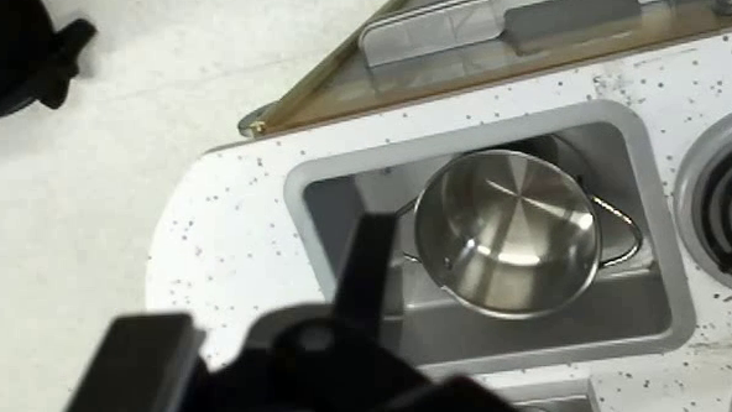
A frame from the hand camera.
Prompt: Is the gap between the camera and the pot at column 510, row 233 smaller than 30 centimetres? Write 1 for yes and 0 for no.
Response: 0

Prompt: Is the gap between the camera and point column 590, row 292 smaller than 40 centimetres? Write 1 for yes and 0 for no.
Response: 0

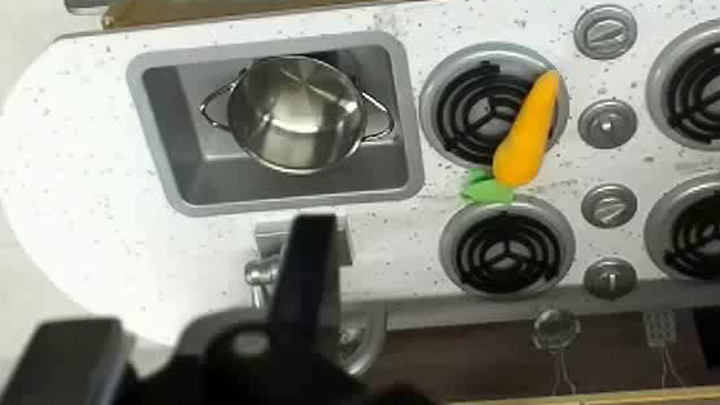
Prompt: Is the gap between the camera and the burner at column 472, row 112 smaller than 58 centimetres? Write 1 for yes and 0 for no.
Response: 0

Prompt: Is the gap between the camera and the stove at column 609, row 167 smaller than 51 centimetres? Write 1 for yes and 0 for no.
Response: 0

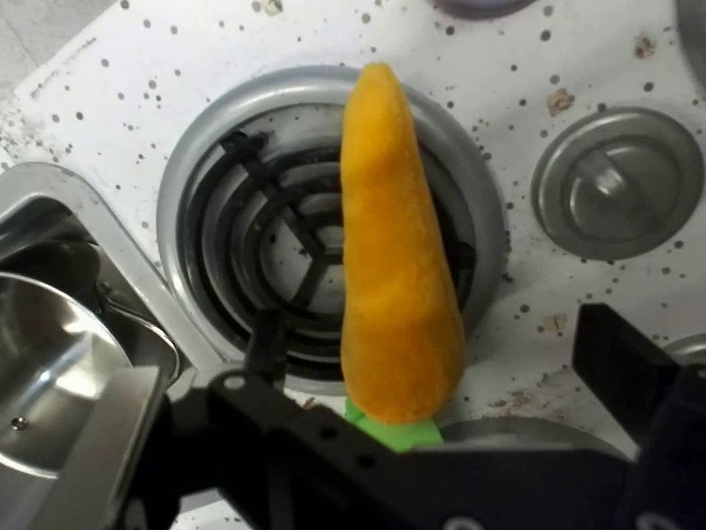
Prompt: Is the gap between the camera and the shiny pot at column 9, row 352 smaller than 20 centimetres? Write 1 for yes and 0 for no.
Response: 0

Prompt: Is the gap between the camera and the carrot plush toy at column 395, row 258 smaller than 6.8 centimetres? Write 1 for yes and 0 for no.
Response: 0

